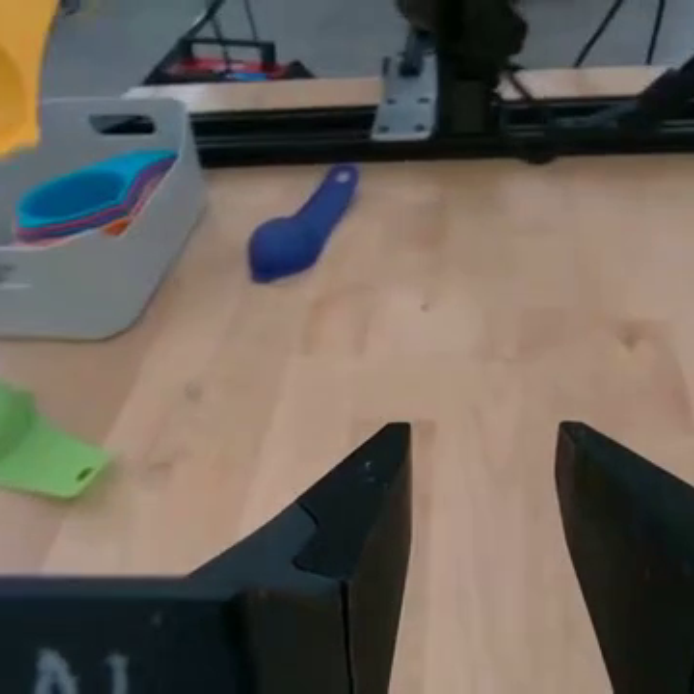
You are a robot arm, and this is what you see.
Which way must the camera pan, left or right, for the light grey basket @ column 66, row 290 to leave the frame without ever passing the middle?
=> Right
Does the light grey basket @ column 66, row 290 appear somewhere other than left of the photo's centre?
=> No
